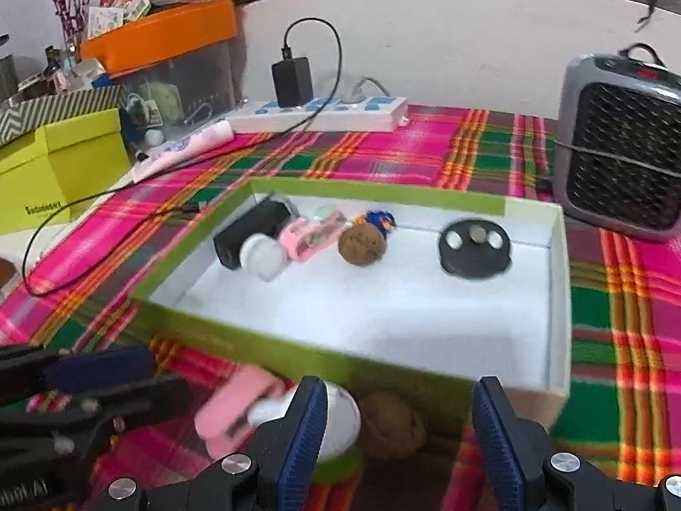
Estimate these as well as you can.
Query: If each half of the frame held a separate inventory, which half's inventory, right or left, would contain the grey heater?
Options: left | right
Result: right
Query: If this photo were rotated 180 degrees, which side of the brown ball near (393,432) would the grey heater be on: left or right?
Options: left | right
Result: left
